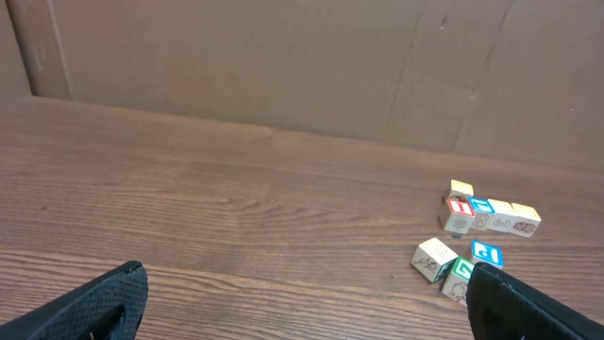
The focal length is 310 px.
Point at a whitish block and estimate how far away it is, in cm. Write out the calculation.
Pixel: (432, 260)
Endpoints: (420, 272), (446, 246)
Size in pixels = sqrt((446 - 420)**2 + (272 - 246)**2) = 37 px
True size ~ 3.9 cm
Distance from the camera = focal length * true size / size in pixels = 310 * 3.9 / 37 = 32.7 cm
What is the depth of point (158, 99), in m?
0.601
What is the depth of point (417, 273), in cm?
32.7
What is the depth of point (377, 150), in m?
0.580
